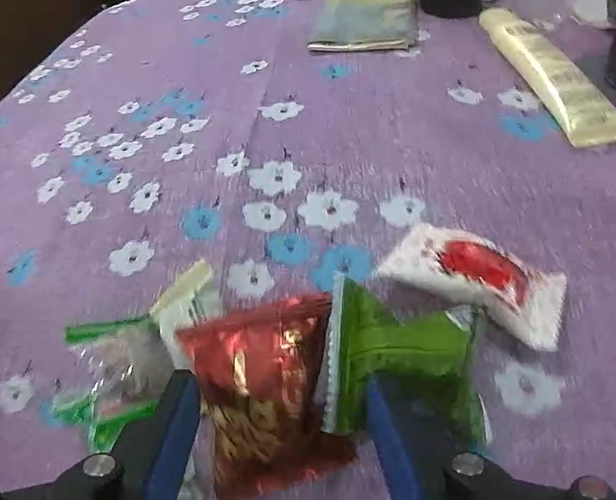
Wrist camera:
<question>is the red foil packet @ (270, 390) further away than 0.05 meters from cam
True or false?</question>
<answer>true</answer>
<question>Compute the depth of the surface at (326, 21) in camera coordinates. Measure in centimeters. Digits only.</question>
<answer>32.7</answer>
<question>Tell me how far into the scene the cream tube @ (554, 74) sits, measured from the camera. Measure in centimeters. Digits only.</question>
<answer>21.8</answer>
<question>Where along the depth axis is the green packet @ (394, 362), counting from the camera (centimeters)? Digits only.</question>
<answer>12.2</answer>
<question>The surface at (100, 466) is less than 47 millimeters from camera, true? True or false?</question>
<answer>false</answer>
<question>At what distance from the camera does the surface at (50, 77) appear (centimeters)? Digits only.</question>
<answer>40.4</answer>
